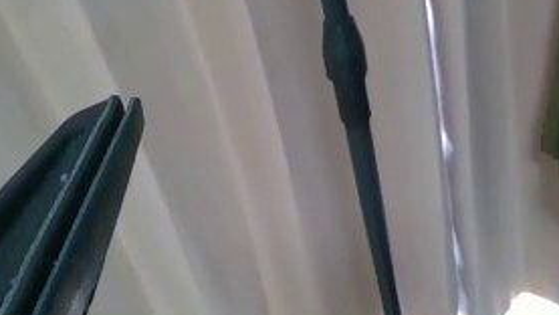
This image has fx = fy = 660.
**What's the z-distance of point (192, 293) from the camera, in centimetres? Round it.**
The depth is 103 cm.

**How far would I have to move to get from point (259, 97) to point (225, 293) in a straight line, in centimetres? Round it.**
It comes to 35 cm.

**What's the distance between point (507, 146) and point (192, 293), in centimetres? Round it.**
~52 cm

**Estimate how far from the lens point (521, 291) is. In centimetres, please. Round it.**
Its depth is about 112 cm.

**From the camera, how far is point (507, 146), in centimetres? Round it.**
Close to 91 cm.

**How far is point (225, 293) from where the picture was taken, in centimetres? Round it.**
About 103 cm.

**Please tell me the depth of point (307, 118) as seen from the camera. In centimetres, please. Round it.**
85 cm, roughly.

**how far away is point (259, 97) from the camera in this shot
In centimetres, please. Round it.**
I'd estimate 83 cm.

